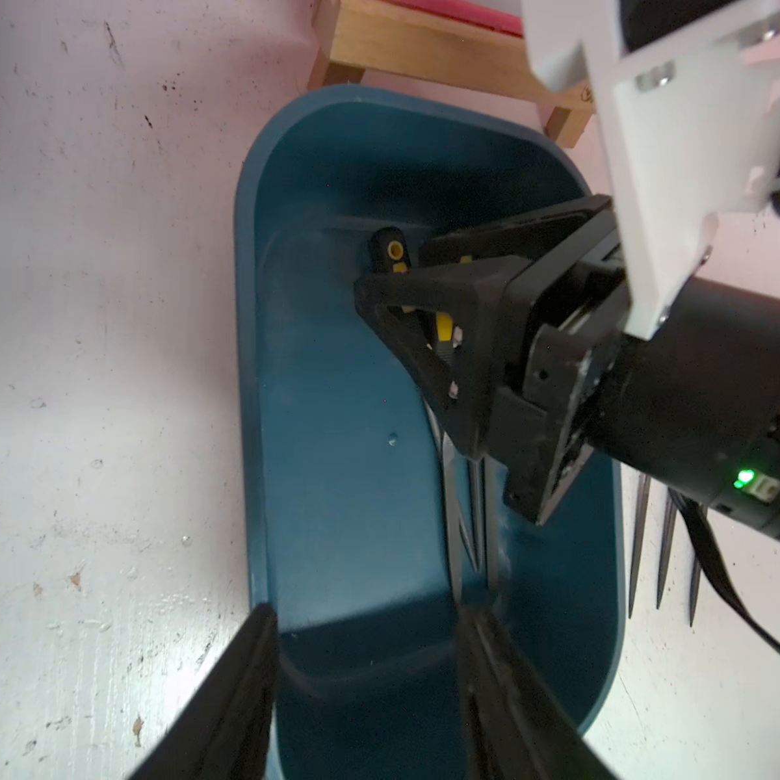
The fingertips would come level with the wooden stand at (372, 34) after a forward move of 13.7 centimeters.
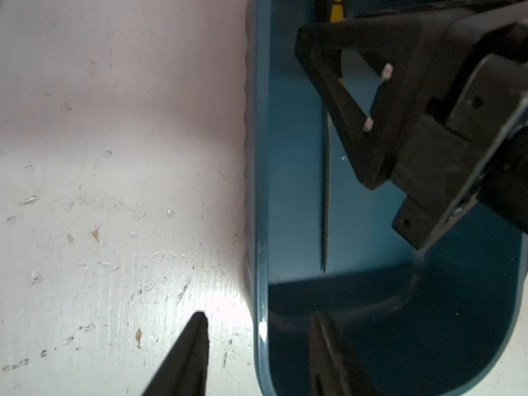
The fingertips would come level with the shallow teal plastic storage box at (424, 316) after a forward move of 7.2 centimeters.
